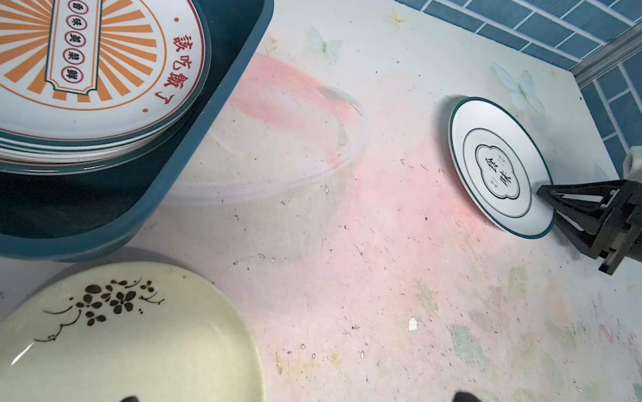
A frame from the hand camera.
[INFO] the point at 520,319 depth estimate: 35.2 cm
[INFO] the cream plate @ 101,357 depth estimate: 16.7 cm
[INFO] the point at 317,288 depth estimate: 25.0 cm
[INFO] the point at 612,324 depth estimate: 43.2 cm
